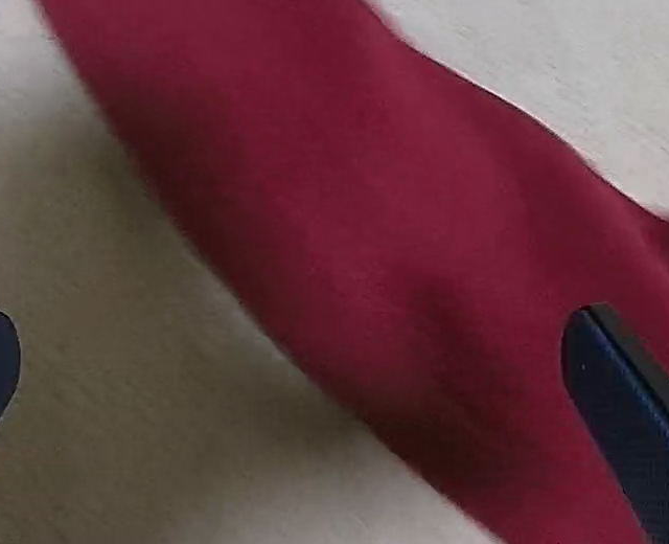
Input: What depth does the camera see the spot at pixel x=532, y=518 at?
Output: Roughly 5.3 inches.
Input: Which lies at the greater depth: the spot at pixel x=497, y=73 or the spot at pixel x=94, y=270?
Output: The spot at pixel x=497, y=73.
Input: the depth at the spot at pixel x=532, y=266?
Output: Roughly 6.3 inches.
Input: The spot at pixel x=13, y=226 — depth?
Output: Roughly 5.5 inches.
Input: Tell me if the spot at pixel x=203, y=235 is nearer to the camera than 8 inches. Return a boolean.
Output: True
